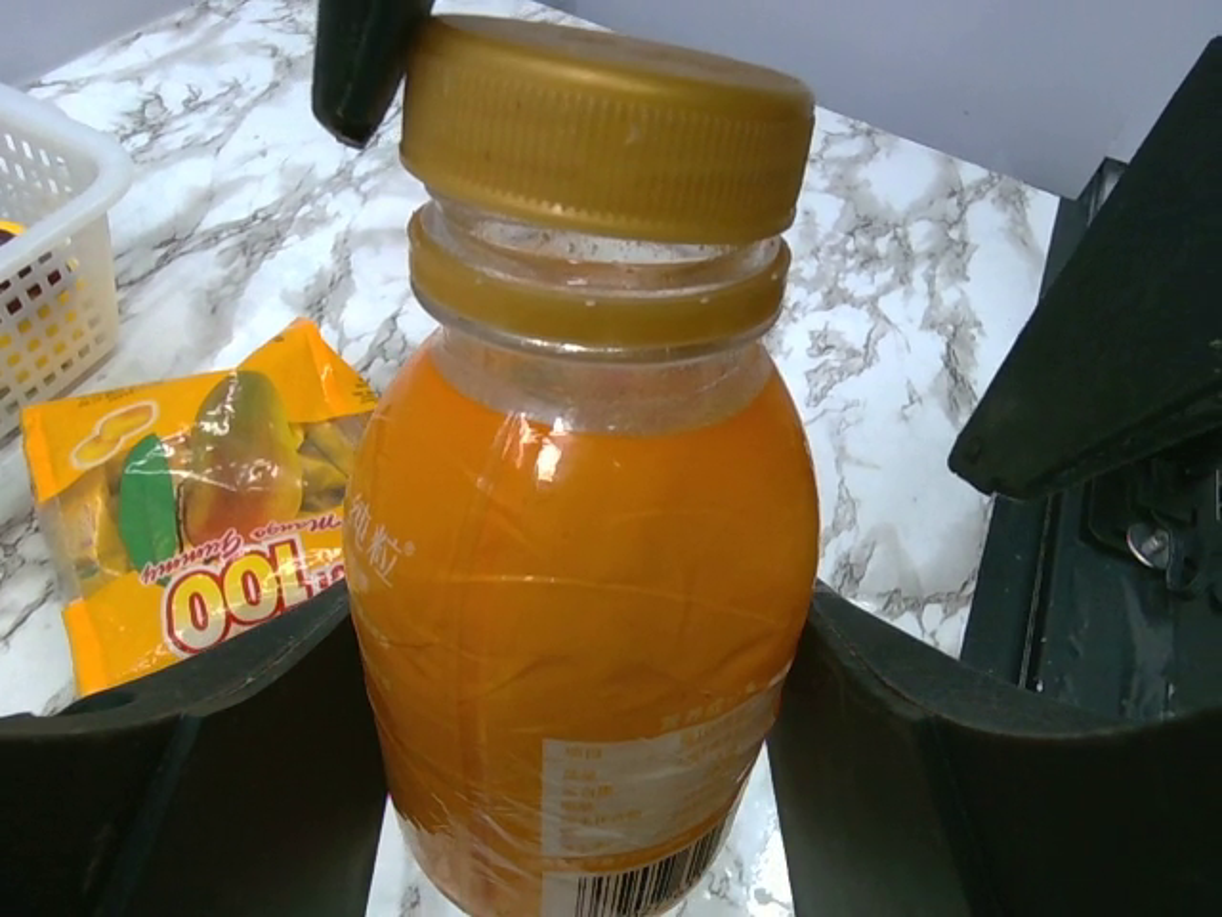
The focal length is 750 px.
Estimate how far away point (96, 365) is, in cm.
38.7
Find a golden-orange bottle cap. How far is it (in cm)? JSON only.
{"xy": [537, 123], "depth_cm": 5.8}
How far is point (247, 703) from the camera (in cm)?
7.8
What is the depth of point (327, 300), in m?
0.441
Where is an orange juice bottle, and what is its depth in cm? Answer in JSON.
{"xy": [583, 530], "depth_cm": 7.4}
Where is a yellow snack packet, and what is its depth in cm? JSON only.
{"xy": [188, 495], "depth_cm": 27.2}
